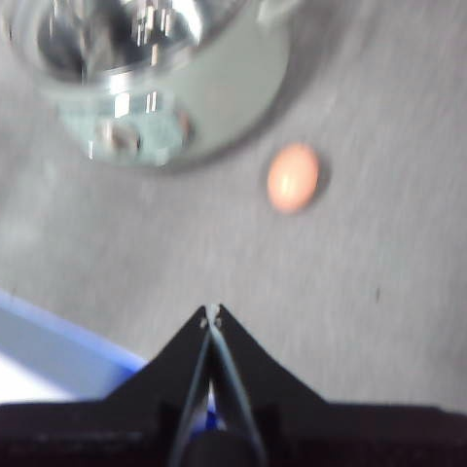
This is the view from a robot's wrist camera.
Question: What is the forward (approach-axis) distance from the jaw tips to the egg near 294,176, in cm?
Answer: ~25.1 centimetres.

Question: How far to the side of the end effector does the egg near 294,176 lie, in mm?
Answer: 71 millimetres to the right.

